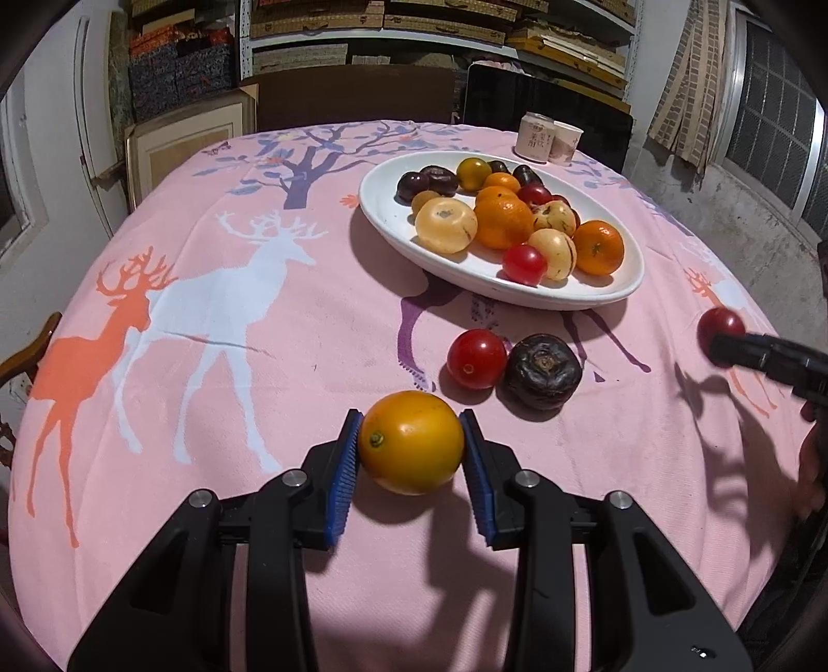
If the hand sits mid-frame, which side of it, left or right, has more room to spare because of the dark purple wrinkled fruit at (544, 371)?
left
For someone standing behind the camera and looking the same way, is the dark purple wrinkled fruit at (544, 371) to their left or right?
right
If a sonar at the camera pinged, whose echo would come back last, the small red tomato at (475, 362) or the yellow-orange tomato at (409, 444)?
the small red tomato
